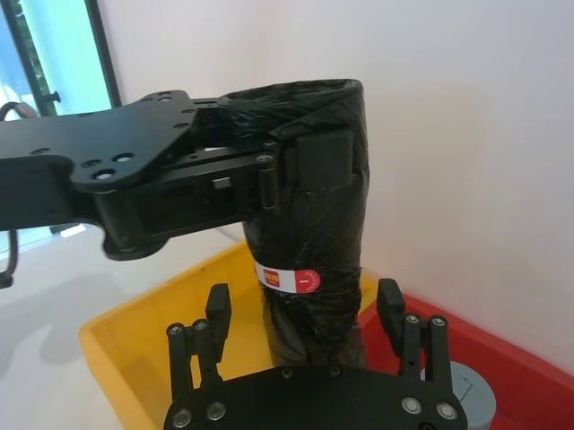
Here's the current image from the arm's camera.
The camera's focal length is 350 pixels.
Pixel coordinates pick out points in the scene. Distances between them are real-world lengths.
The straight-line distance between the point at (x=271, y=407) and the point at (x=516, y=313) is 24.4 cm.
As for the point at (x=393, y=15) and the point at (x=54, y=255), the farther away is the point at (x=54, y=255).
The distance between the lens and the point at (x=516, y=313) is 26.5 cm.
The nearer to the camera, of the point at (x=30, y=275) and the point at (x=271, y=407), is the point at (x=271, y=407).
The point at (x=116, y=73) is at a depth of 72.5 cm.
